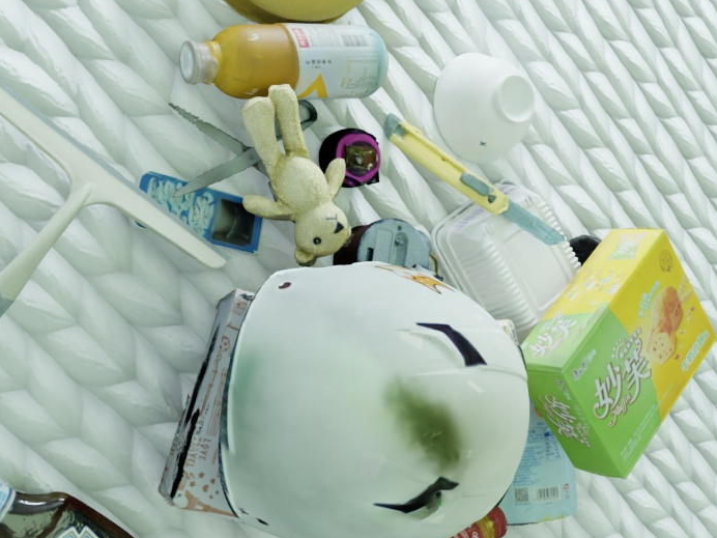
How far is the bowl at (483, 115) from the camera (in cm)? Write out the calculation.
Opposite edges: (483, 53), (483, 163)
Actual size ≈ 11.4 cm
Size in the image = 163 - 53 = 110 px
Focal length ≈ 950 px
Distance from the camera = focal length · actual size / size in the image = 950 · 11.4 / 110 = 98.5 cm
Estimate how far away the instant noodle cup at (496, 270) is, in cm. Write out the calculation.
Opposite edges: (450, 212), (556, 298)
Actual size ≈ 14.1 cm
Size in the image = √((556 - 450)² + (298 - 212)²) = 136 px
Distance from the camera = focal length · actual size / size in the image = 950 · 14.1 / 136 = 98.5 cm
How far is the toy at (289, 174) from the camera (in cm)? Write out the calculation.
Opposite edges: (241, 108), (341, 247)
Actual size ≈ 14.8 cm
Size in the image = √((341 - 241)² + (247 - 108)²) = 171 px
Distance from the camera = focal length · actual size / size in the image = 950 · 14.8 / 171 = 82.2 cm
